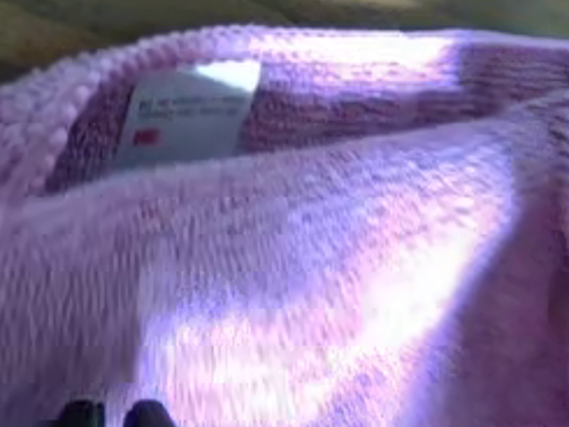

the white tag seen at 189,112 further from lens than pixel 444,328 No
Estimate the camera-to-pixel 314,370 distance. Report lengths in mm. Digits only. 116
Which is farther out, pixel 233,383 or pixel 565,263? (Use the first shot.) pixel 565,263
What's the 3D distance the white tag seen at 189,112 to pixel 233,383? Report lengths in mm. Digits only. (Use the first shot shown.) 38
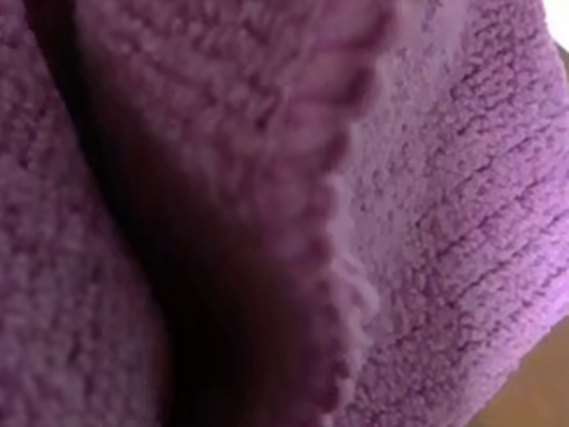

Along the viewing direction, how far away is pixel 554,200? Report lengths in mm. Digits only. 127
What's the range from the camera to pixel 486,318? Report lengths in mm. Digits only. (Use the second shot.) 122
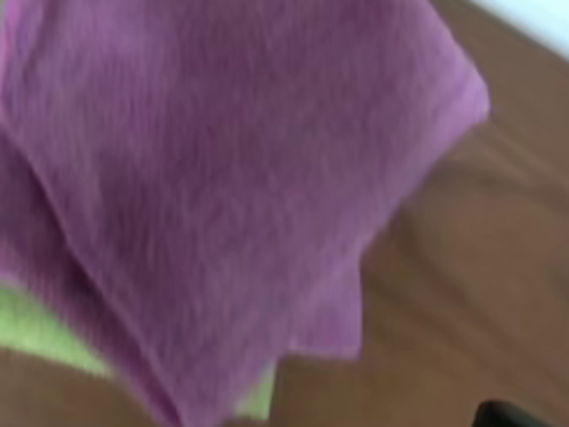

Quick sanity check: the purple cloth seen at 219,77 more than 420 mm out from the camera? No
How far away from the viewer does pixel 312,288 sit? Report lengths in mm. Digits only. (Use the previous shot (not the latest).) 66
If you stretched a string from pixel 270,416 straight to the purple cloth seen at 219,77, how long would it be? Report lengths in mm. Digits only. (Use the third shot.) 151
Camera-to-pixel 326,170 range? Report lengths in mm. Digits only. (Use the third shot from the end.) 110
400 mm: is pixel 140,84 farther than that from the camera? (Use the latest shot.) No
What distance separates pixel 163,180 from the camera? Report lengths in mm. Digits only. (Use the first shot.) 95
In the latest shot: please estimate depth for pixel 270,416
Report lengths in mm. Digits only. 296
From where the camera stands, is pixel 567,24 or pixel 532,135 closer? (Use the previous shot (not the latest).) pixel 532,135
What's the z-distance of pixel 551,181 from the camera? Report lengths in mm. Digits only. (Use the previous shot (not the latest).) 125
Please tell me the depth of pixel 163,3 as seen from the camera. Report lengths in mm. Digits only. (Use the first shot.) 110
